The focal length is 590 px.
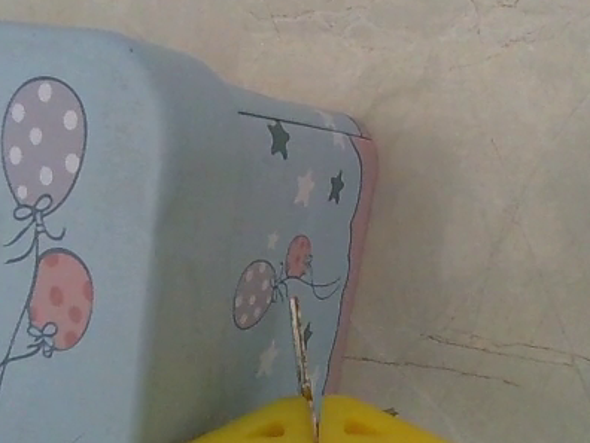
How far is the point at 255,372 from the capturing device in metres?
0.098

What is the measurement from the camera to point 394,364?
0.440ft

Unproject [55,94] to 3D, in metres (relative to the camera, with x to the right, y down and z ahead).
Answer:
(-0.030, -0.016, 0.073)

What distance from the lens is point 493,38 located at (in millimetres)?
120

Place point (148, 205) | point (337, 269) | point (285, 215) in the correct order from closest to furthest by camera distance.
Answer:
point (148, 205), point (285, 215), point (337, 269)

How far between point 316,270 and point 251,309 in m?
0.025

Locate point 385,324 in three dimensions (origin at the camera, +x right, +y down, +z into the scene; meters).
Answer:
(0.021, 0.024, 0.135)

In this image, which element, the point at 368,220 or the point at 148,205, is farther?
the point at 368,220

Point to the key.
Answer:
(300, 351)

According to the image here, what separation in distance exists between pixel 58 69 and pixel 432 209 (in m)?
0.083

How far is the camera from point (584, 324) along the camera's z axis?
0.115 meters

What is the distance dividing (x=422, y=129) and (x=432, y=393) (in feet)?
0.192

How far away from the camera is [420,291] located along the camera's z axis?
13.0cm

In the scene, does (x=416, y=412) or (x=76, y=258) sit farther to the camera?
(x=416, y=412)

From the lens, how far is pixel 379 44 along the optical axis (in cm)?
13.1

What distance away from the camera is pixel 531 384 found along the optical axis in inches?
4.75

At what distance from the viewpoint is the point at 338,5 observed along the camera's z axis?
0.442 feet

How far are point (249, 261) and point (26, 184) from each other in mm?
33
